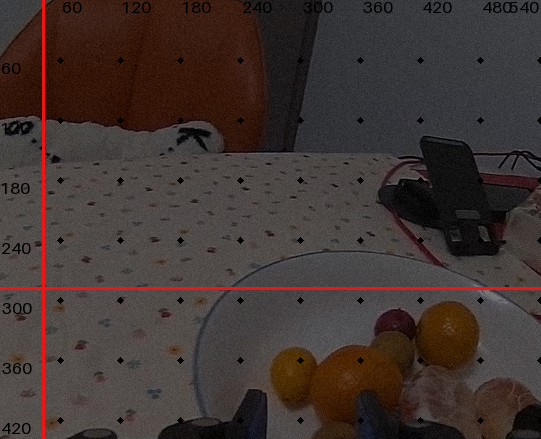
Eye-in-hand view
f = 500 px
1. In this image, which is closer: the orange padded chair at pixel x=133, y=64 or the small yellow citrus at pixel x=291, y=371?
the small yellow citrus
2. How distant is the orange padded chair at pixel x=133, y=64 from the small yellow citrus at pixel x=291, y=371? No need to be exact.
27 inches
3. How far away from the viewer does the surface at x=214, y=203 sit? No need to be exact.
17 inches
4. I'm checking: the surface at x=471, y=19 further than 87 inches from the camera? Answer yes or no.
no
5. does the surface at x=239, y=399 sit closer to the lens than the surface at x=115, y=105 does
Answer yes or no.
yes
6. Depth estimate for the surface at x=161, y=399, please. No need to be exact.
9 inches
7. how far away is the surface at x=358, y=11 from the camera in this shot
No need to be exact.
59 inches
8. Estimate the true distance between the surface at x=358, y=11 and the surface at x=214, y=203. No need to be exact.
51 inches
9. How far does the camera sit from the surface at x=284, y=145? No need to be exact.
77 inches
